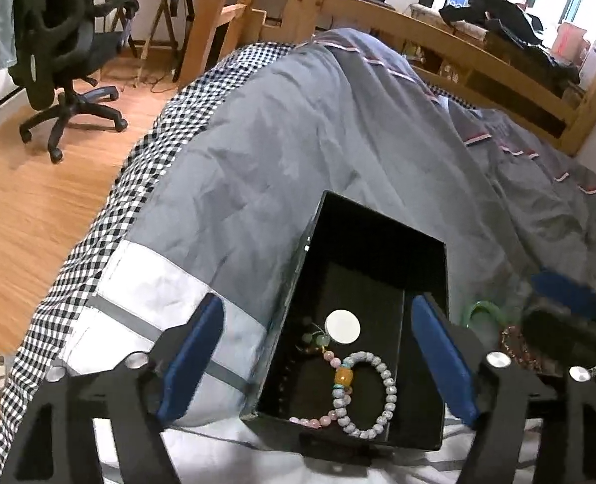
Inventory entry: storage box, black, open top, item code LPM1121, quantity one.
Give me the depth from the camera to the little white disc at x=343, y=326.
248 mm

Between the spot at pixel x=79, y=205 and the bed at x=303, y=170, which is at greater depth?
the spot at pixel x=79, y=205

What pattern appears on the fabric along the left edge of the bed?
A black and white check.

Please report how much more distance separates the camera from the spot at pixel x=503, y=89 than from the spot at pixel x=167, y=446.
665 mm

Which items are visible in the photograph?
The photograph shows an open black box holding beaded bracelets and a white disc, a bed with grey and white bedding, an office chair, and other beaded items and a green ring-shaped object beside the box.

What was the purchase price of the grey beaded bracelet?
The photograph cannot show its price.

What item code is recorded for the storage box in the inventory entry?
The recorded item code is LPM1121.

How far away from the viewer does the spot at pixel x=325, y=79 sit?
416 mm

